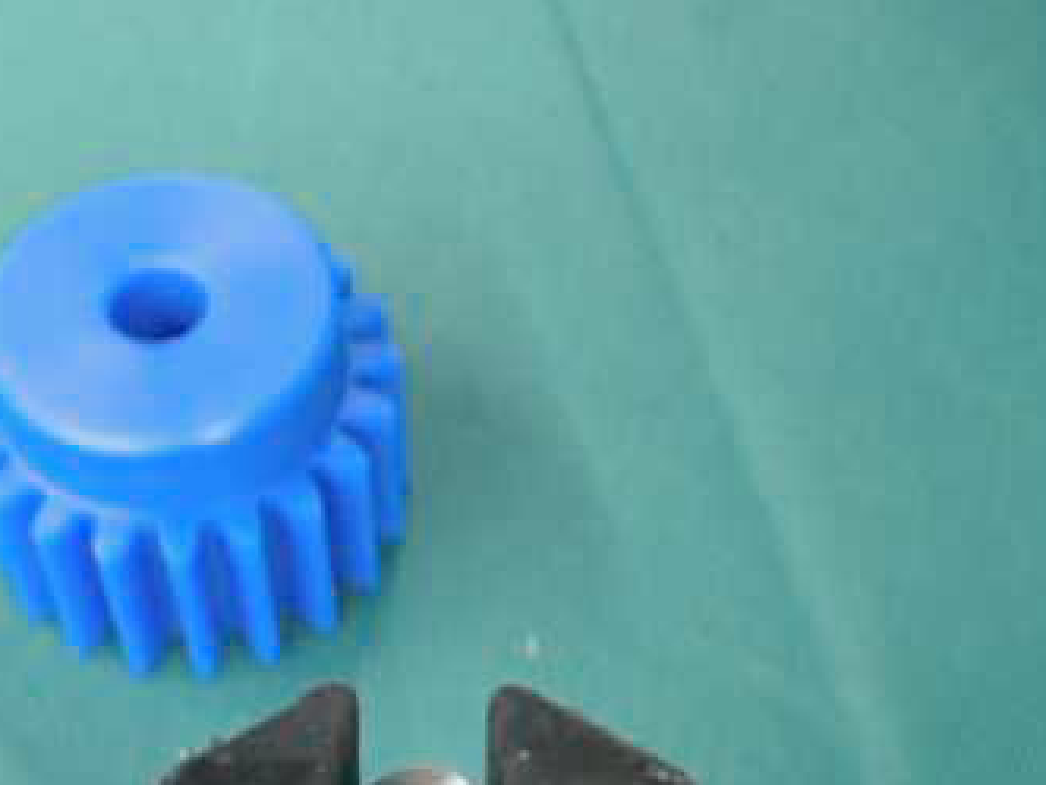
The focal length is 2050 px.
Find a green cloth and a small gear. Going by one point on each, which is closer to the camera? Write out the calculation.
Green cloth: at (912, 285), depth: about 32.9 cm
Small gear: at (174, 401), depth: about 26.7 cm
Depths: 26.7 < 32.9
Closer to the camera: small gear
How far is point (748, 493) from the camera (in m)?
0.31
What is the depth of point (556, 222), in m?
0.34
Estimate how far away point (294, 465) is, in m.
0.28
